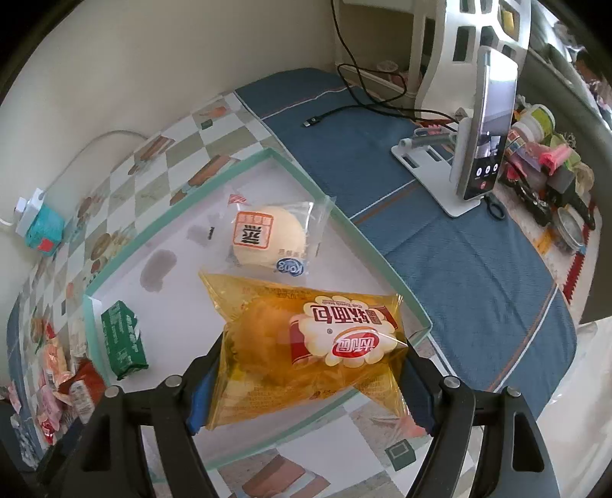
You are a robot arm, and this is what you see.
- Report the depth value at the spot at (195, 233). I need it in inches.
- 8.9 inches.
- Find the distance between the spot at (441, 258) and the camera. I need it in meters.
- 0.195 meters.
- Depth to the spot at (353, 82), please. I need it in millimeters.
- 323 millimeters.
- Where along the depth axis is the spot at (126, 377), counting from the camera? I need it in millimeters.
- 175 millimeters.
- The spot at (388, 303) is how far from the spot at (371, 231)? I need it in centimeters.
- 11.7 centimeters.
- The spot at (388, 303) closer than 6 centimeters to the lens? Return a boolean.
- False
